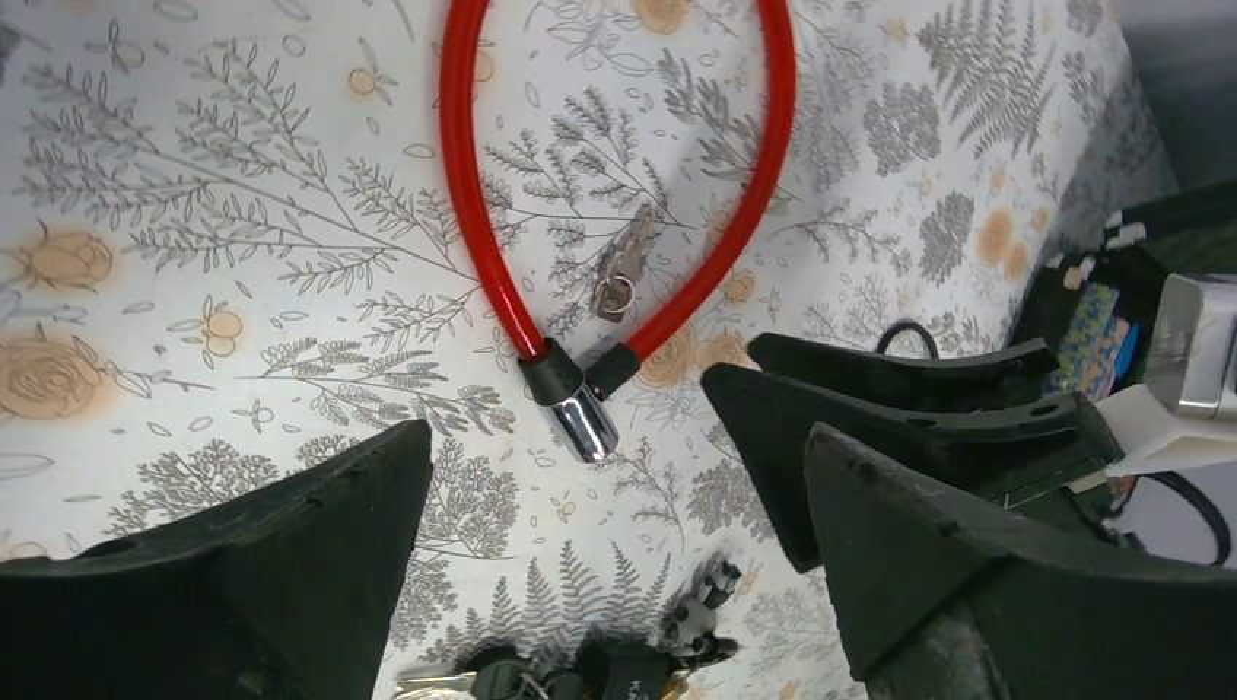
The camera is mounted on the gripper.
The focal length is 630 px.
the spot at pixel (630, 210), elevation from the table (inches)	0.0
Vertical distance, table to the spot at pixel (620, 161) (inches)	0.0
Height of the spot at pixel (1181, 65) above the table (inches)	0.7
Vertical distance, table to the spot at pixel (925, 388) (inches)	4.2
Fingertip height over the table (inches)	5.3
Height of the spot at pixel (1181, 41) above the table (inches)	0.9
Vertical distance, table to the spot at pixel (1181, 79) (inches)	0.6
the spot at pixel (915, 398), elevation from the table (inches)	4.1
